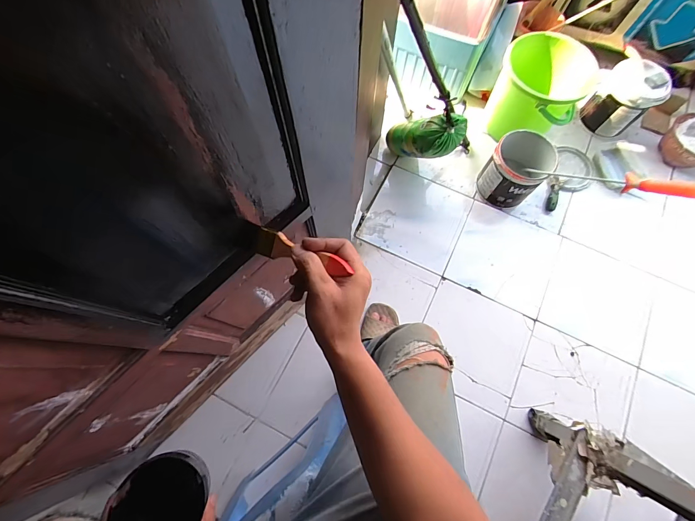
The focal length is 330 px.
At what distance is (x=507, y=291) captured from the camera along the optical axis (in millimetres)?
1021

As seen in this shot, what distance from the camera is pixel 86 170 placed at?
484 mm

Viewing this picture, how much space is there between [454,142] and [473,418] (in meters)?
0.746

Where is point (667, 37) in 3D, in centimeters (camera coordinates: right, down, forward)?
(127.5, -89.1, 131.9)

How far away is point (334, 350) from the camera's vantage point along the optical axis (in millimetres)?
316

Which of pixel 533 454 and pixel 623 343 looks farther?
pixel 623 343

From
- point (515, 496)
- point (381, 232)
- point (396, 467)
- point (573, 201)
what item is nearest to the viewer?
point (396, 467)

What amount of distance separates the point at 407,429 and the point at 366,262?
728 mm

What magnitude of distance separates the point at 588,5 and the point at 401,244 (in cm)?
117.8

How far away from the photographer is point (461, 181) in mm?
1168

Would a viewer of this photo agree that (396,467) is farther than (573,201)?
No

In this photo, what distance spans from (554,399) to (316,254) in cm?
91.7

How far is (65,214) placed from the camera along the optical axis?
0.485 metres

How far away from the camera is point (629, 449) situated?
652 mm

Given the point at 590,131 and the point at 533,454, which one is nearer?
the point at 533,454

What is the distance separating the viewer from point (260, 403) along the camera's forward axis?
90.0cm

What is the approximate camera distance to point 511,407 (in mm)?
901

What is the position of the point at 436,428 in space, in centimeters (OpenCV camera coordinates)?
(11.5, 21.6, 42.4)

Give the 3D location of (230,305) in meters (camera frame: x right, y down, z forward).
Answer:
(-0.210, 0.080, 0.592)

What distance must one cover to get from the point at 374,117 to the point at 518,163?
0.549m

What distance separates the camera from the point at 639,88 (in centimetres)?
112.5

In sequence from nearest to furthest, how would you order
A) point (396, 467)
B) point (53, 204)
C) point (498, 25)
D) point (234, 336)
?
point (396, 467), point (53, 204), point (234, 336), point (498, 25)

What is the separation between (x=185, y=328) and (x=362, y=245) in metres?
0.640
